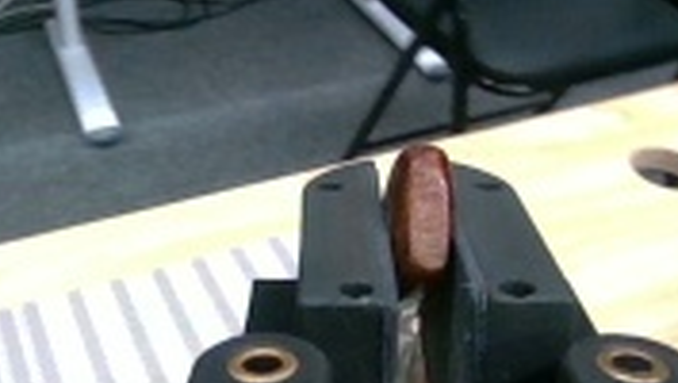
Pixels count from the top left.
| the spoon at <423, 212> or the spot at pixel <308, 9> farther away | The spot at pixel <308, 9>. |
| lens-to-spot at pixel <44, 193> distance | 1469 mm. |
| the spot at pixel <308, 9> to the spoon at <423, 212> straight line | 2079 mm. |
